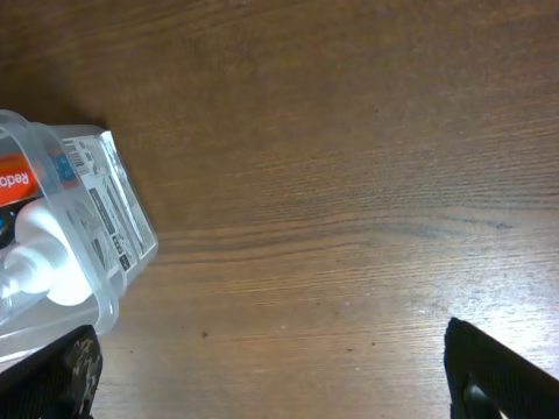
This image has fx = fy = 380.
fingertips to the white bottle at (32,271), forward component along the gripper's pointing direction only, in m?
0.081

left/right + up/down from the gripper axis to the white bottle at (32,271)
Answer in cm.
left: 11.0, down: 3.3

